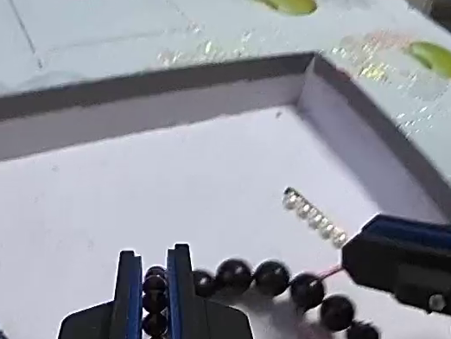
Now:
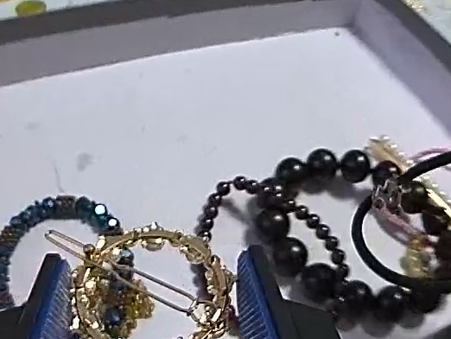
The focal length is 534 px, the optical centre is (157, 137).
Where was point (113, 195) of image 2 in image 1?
[6, 309]
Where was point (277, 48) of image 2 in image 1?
[208, 135]
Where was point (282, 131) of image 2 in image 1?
[201, 234]
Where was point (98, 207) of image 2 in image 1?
out of view
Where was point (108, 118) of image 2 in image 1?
[13, 219]
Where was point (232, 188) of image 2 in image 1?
hidden
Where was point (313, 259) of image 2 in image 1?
out of view
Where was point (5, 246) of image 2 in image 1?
out of view
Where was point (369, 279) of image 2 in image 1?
out of view
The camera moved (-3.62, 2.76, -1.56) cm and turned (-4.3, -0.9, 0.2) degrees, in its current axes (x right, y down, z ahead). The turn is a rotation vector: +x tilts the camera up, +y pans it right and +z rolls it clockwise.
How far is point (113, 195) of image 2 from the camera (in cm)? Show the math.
Match in image 1: (6, 309)
Lens distortion: too large to triangulate
Depth ≈ 21.2 cm
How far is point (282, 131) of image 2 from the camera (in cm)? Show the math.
Match in image 1: (201, 234)
Lens distortion: small
Corrected for the turn = (201, 234) rotated by (4.3, 0.9, -0.2) degrees = (209, 193)
Parallax in x = 209 − 282 = -73 px
Pixels from centre = 209 − 157 = 52 px
Depth = (focal length × move right − pixels from centre × move ahead) / parallax = (534 × (-3.62) − 52 × (-1.56)) / (-73) = (-1933.08 − (-81.12)) / (-73) = -1851.96 / (-73) = 25.4 cm
